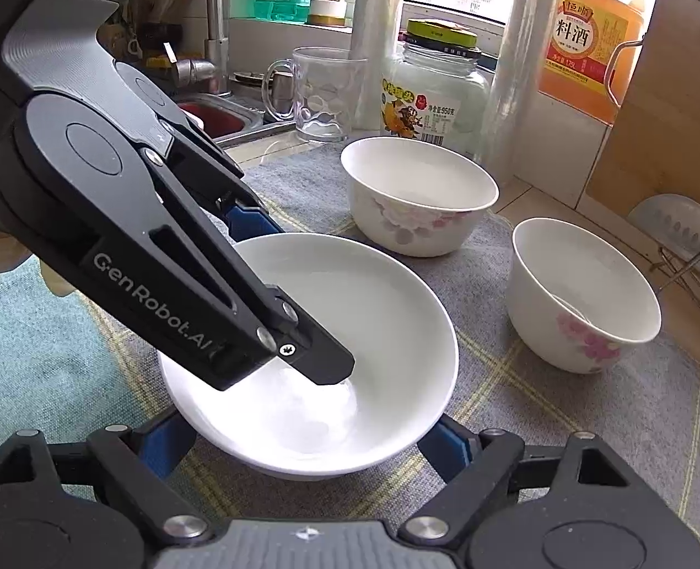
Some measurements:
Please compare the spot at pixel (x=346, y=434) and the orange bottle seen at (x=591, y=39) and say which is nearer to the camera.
spot at pixel (x=346, y=434)

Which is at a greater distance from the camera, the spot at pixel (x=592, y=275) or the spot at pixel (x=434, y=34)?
spot at pixel (x=434, y=34)

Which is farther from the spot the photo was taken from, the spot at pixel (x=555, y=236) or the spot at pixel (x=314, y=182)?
spot at pixel (x=314, y=182)

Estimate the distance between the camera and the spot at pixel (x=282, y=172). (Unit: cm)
35.0

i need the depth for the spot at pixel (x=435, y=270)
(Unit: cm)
26.7

